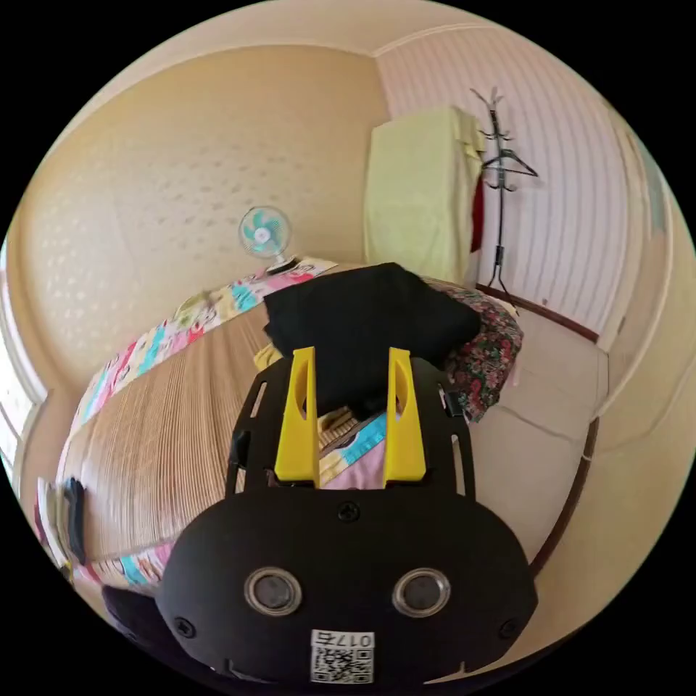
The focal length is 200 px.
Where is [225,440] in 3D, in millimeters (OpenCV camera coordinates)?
(-210, 148, 297)

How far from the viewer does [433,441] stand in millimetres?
67

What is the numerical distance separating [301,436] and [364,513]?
0.04 meters

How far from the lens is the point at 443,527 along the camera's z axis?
0.125ft

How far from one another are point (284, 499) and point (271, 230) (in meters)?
1.25

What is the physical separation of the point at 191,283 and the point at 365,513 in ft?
4.98

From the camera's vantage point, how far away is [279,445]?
67 mm

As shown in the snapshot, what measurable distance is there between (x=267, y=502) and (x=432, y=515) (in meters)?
0.04

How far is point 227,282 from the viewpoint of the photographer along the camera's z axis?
1.17 meters

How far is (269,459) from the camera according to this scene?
0.06m

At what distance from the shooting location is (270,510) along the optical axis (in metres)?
0.04

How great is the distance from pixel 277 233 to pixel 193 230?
0.56 meters

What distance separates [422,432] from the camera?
0.07m

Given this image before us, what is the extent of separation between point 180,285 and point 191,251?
0.757ft

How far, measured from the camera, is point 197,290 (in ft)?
3.57

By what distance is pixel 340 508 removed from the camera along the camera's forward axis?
0.147 feet

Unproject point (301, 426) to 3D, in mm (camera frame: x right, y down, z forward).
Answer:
(-17, 27, 73)

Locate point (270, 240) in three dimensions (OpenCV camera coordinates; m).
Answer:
(-0.435, -0.654, 1.004)
